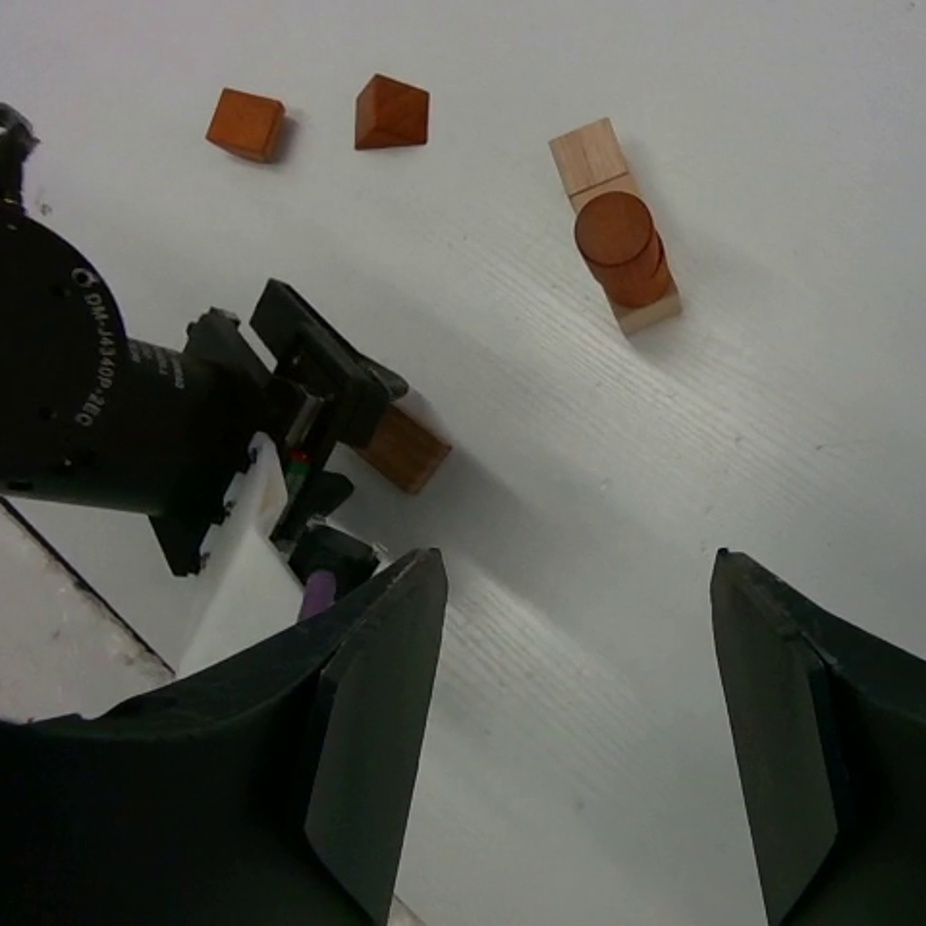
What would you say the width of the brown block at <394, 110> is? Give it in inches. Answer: about 1.4 inches
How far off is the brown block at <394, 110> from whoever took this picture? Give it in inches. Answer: about 15.0 inches
